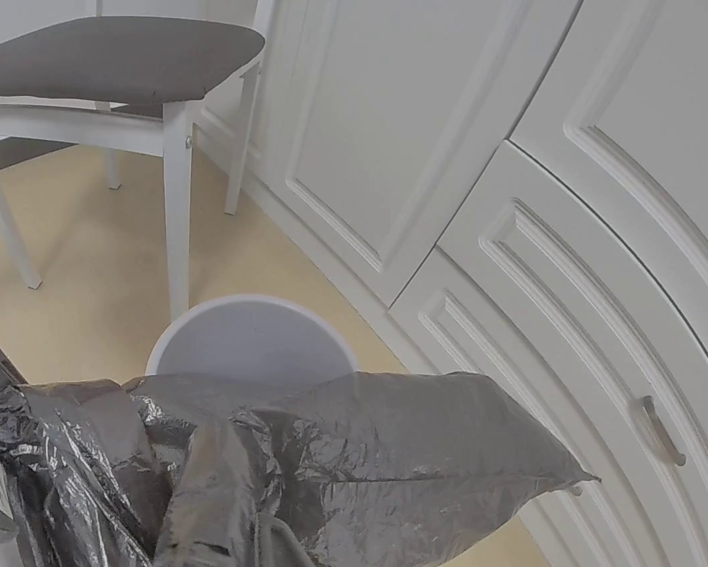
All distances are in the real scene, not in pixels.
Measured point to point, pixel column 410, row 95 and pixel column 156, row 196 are 64.8 centimeters apart.
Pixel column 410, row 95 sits 50.1 centimeters from the camera.
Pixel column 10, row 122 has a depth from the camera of 27.2 centimeters.
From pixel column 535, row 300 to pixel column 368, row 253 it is 30.8 centimeters.
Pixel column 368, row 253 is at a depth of 67.5 centimeters.
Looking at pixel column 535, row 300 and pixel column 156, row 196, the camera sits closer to pixel column 535, row 300.
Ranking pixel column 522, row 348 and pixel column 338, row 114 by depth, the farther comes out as pixel column 338, row 114.
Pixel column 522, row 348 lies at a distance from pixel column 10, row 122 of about 76.0 centimeters.
